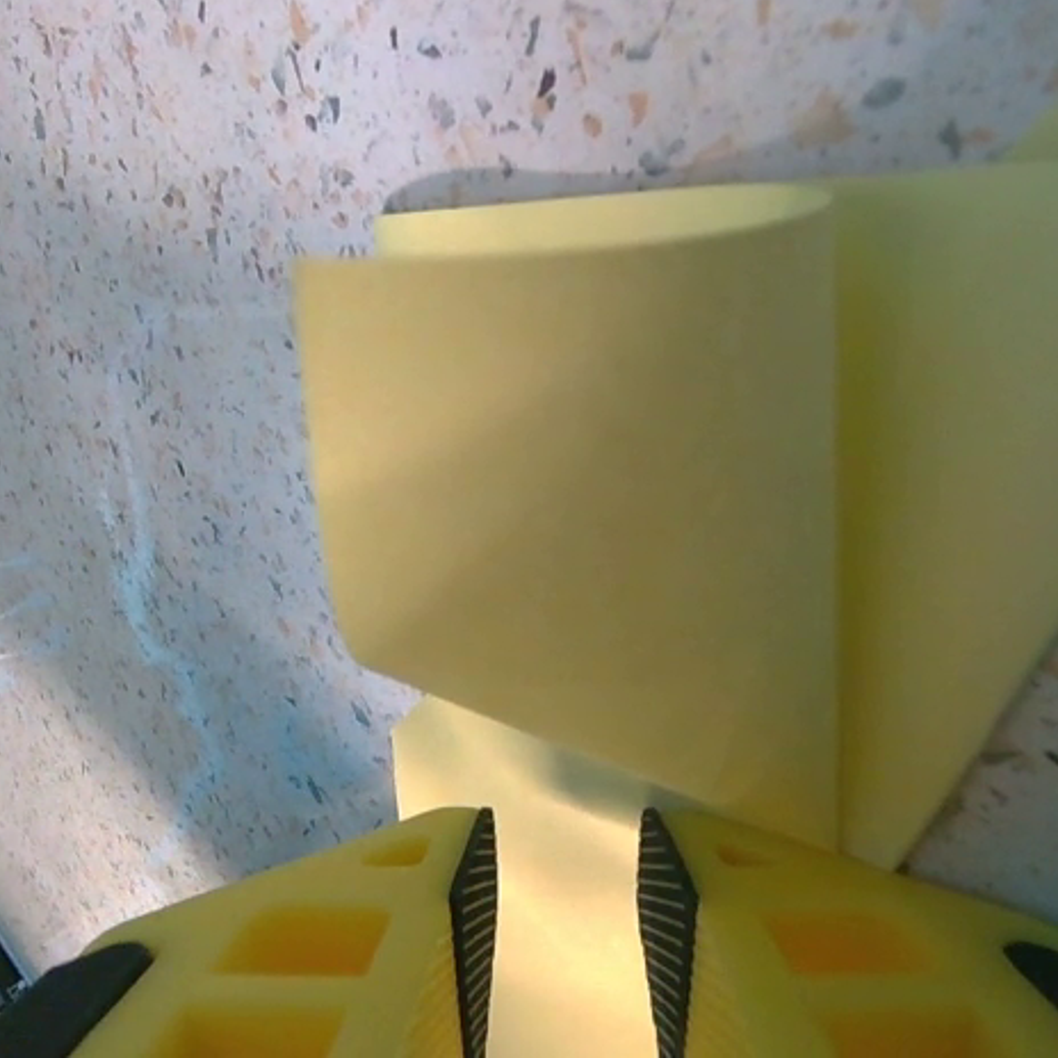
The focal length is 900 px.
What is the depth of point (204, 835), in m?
0.19
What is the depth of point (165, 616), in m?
0.17
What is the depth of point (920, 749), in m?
0.07
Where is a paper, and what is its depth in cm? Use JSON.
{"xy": [573, 397], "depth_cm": 7.8}
